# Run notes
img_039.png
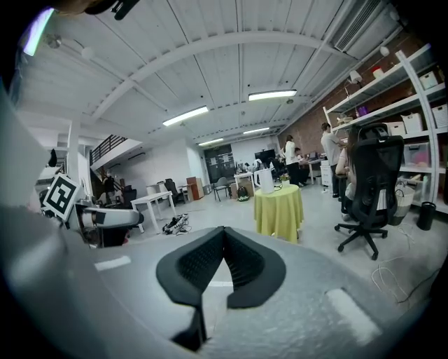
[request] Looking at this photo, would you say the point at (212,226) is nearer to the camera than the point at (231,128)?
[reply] Yes
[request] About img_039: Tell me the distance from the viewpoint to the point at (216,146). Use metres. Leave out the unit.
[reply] 5.10
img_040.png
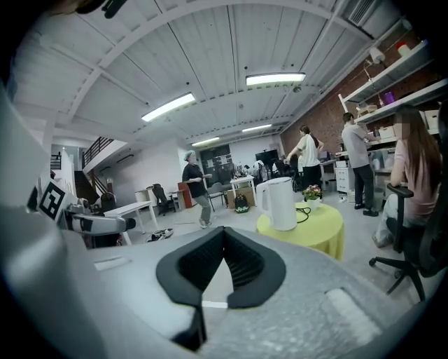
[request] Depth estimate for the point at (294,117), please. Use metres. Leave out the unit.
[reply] 3.42
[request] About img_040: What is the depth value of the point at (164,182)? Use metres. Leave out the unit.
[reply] 3.80
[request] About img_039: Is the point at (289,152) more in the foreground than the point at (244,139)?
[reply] Yes
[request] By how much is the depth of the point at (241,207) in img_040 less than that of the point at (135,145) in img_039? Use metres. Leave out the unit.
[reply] 0.85
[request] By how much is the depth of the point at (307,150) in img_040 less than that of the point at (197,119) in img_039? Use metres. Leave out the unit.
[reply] 1.36
